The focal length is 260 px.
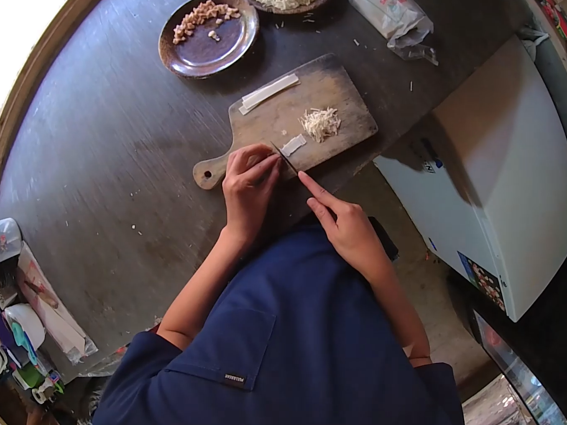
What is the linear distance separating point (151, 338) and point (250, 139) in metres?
0.356

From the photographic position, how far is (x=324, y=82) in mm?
391

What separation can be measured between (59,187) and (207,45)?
20.55 inches

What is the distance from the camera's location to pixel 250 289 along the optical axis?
1.093ft

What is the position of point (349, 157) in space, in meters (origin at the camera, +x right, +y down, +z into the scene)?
(0.115, -0.094, 0.425)

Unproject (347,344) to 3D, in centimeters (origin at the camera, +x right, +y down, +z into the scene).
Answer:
(6.9, 13.8, 23.8)

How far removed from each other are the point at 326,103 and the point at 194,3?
33.2 cm

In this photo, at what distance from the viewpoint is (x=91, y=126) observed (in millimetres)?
442

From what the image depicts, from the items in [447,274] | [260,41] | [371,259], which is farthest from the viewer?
[447,274]

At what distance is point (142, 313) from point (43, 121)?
1.992 ft

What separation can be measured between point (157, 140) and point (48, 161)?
394 millimetres

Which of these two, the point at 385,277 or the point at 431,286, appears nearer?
the point at 385,277

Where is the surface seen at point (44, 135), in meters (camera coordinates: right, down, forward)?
(-0.653, -0.216, 0.452)

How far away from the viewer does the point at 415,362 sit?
33.0cm

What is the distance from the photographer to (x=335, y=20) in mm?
375

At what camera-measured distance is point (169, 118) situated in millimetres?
430

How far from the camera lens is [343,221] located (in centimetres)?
35.9

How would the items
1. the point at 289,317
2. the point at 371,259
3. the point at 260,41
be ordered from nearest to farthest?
the point at 289,317, the point at 371,259, the point at 260,41

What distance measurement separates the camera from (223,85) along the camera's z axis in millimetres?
414

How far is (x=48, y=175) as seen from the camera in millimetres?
475

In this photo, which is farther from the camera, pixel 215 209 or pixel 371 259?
pixel 215 209

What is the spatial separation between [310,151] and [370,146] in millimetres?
110

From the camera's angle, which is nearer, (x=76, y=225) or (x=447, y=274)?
(x=76, y=225)
